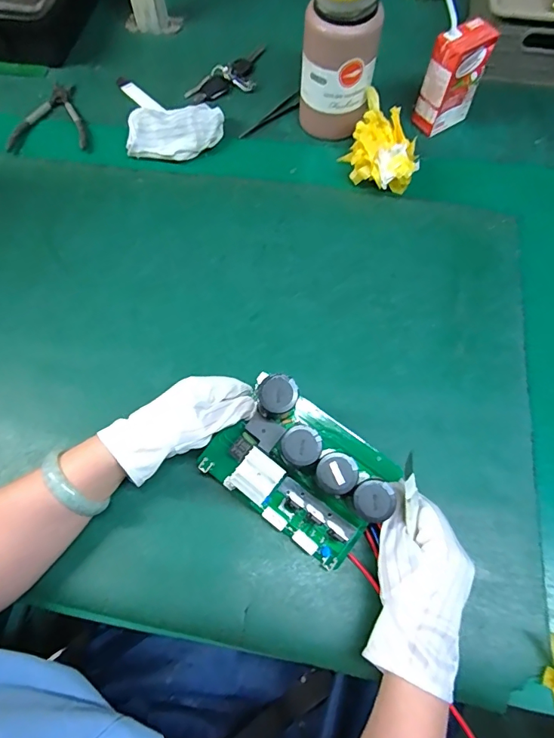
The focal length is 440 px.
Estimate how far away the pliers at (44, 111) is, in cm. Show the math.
Edge pixels: (7, 143), (89, 143)
Actual size across the line of sight ≈ 11.6 cm
Size in pixels = 89 - 7 = 82 px
Distance from the camera = focal length × actual size / size in pixels = 440 × 11.6 / 82 = 62.2 cm
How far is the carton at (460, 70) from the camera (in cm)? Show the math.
Edge pixels: (475, 18), (426, 136)
Actual size across the line of sight ≈ 16.5 cm
Size in pixels = √((475 - 426)² + (136 - 18)²) = 128 px
Distance from the camera = focal length × actual size / size in pixels = 440 × 16.5 / 128 = 56.7 cm
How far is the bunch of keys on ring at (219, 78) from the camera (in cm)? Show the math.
Edge pixels: (184, 98), (265, 47)
Actual size across the line of sight ≈ 14.1 cm
Size in pixels = √((265 - 184)² + (98 - 47)²) = 96 px
Distance from the camera = focal length × actual size / size in pixels = 440 × 14.1 / 96 = 64.6 cm
